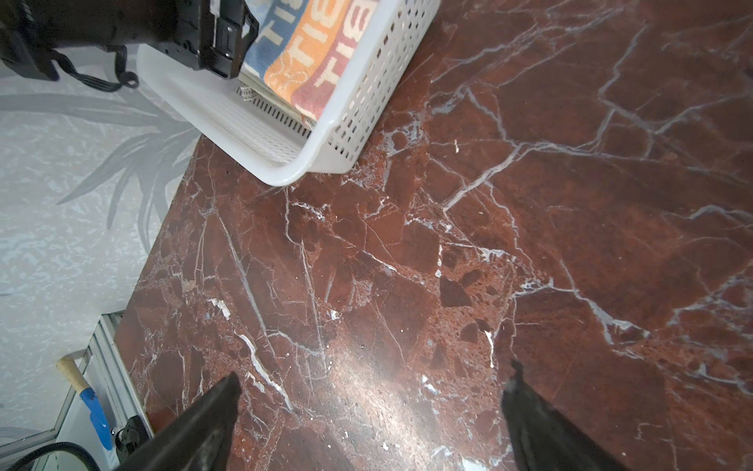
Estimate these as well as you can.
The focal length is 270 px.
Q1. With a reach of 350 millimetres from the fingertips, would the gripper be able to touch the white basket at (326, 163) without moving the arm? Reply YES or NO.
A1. YES.

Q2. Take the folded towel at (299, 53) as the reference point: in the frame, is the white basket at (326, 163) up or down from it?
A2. Down.

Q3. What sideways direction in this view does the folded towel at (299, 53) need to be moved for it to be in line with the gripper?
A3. Right.

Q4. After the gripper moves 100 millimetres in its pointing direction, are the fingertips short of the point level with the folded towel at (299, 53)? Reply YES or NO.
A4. YES.

